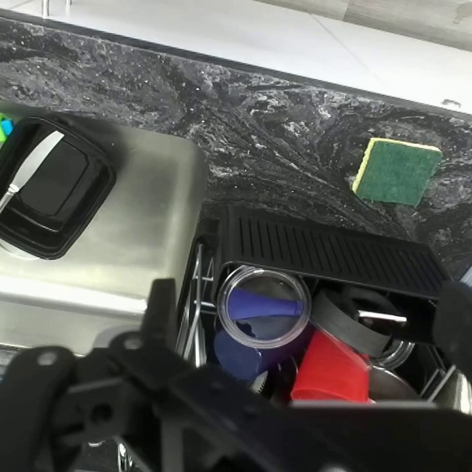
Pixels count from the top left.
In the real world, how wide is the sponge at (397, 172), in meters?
It's about 0.089 meters across.
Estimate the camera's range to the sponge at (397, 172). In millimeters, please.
Depth: 569 millimeters.
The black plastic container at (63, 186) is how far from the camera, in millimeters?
I'd estimate 735 millimeters.
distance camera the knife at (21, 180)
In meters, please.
About 0.716 meters.
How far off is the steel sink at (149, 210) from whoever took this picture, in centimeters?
Depth: 76.6 centimeters.
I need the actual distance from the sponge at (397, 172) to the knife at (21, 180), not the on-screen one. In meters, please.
About 0.526 meters, straight-line.
